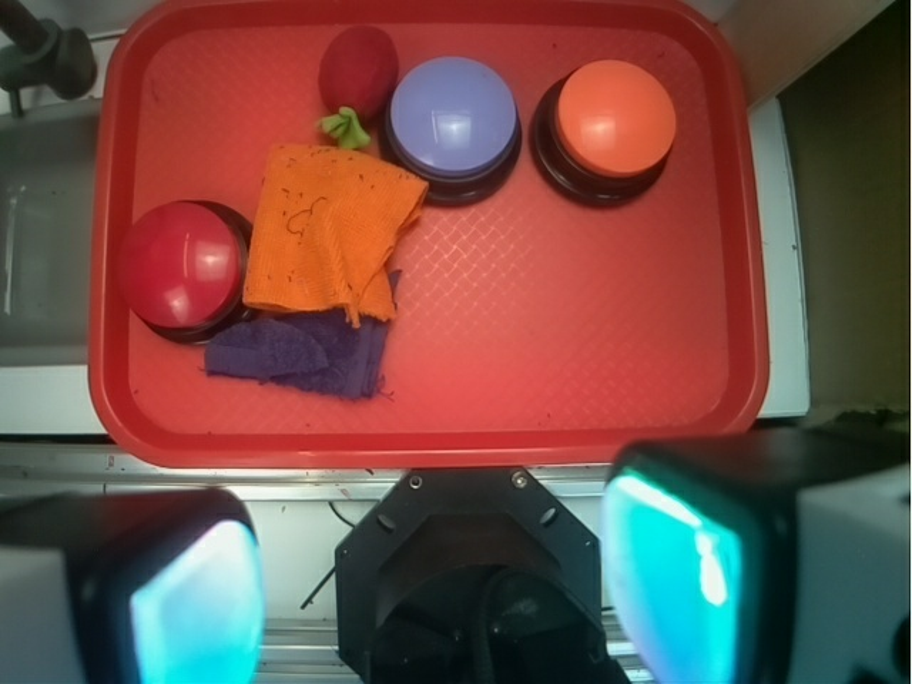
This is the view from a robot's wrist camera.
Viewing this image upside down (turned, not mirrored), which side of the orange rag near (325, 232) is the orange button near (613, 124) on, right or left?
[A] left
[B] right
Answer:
A
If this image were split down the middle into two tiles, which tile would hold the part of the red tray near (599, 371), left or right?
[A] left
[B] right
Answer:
B
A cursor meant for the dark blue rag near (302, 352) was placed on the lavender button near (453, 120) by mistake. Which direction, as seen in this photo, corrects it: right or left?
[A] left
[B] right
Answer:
A
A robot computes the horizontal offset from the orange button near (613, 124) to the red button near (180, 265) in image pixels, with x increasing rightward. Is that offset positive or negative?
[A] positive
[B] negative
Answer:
B
